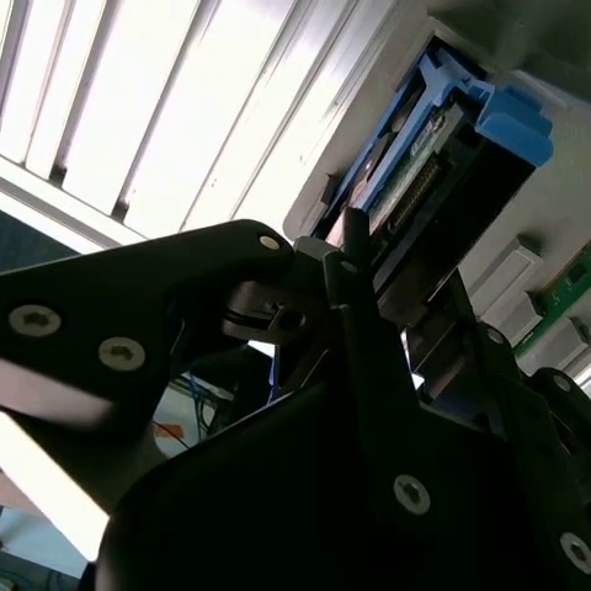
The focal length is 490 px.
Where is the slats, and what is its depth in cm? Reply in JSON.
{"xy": [149, 111], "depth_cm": 26.4}
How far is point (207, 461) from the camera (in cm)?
6.6
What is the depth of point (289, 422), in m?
0.078
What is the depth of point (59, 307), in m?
0.074
